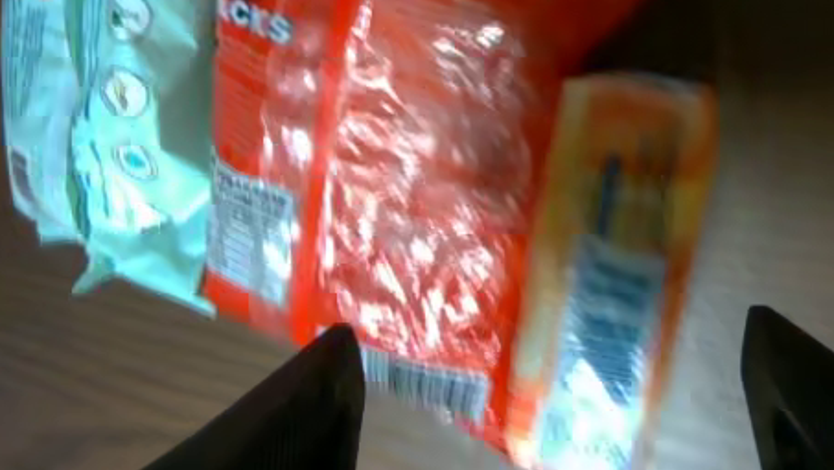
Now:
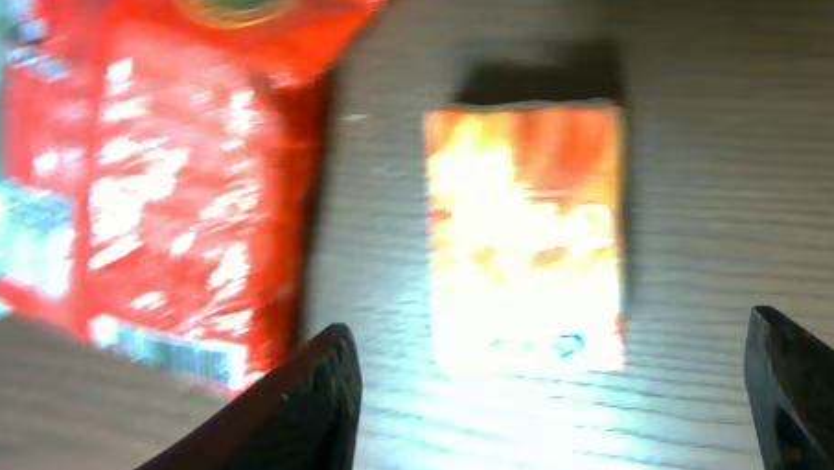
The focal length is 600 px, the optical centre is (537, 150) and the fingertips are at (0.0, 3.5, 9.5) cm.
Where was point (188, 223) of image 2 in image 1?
[433, 227]
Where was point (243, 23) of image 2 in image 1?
out of view
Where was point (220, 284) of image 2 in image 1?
[465, 302]
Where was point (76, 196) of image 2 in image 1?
[300, 187]
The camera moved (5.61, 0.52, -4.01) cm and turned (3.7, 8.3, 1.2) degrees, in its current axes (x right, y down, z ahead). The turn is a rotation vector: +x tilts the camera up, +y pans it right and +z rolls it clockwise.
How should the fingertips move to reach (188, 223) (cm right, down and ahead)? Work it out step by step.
Same point in image 1: (433, 227)
Lens distortion: small
Corrected for the turn = (433, 227) rotated by (-3.7, -8.3, -1.2) degrees = (341, 274)
Shift in x = 341 - 188 = 153 px
Pixels from centre = 341 - 537 = -196 px
Depth = (focal length * move right - pixels from centre * move ahead) / shift = (600 * 5.61 - (-196) * (-4.01)) / 153 = (3366 - 785.96) / 153 = 2580.04 / 153 = 16.9 cm
Right of the camera = (x - centre x) * depth / focal length = (188 - 537) * 16.9 / 600 = -9.8 cm
Down from the camera = (y - centre y) * depth / focal length = (223 - 150) * 16.9 / 600 = 2.1 cm
From the fingertips = (right, down, depth) - fingertips = (-9.8, 2.1, 16.9) - (0.0, 3.5, 9.5) = (-9.8, -1.4, 7.4) cm
If I closed now, would that point be between the fingertips? no
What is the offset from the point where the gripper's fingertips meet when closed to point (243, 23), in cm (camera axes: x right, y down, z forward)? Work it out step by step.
Same point in image 1: out of view, so can't triangulate
Depth ~ 15.6 cm
Right of the camera = (x - centre x) * depth / focal length = (243 - 537) * 15.6 / 600 = -7.6 cm
Down from the camera = (y - centre y) * depth / focal length = (23 - 150) * 15.6 / 600 = -3.3 cm
From the fingertips = (right, down, depth) - fingertips = (-7.6, -3.3, 15.6) - (0.0, 3.5, 9.5) = (-7.6, -6.8, 6.1) cm
If I closed now, would that point be between the fingertips? no
